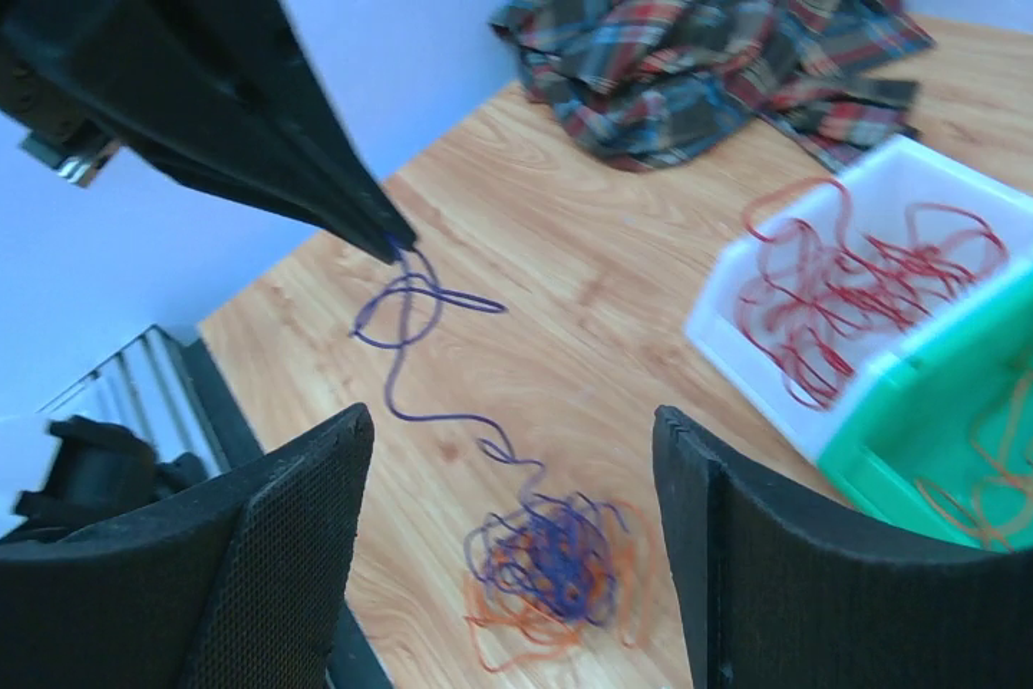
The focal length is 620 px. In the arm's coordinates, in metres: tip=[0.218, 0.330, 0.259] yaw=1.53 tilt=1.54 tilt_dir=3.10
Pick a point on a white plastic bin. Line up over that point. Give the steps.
White plastic bin: at (904, 175)
Going straight down, the gripper lands at: (660, 650)
Error right in the picture ≈ 0.196 m
Error up in the picture ≈ 0.246 m
Picture right, in the arm's axes = (cos(yaw), sin(yaw)) = (cos(1.53), sin(1.53)) = (0.041, 0.999)
Picture up, in the arm's axes = (-sin(yaw), cos(yaw)) = (-0.999, 0.041)
Move = error right * picture right + error up * picture up = 0.196 * (0.041, 0.999) + 0.246 * (-0.999, 0.041) = (-0.238, 0.206) m
New position = tip + move = (0.218, 0.330) + (-0.238, 0.206) = (-0.020, 0.536) m
Distance to move = sqrt((-0.238)^2 + 0.206^2) = 0.315 m
Lined up already (within 0.02 m)? 0.315 >= 0.02, so no
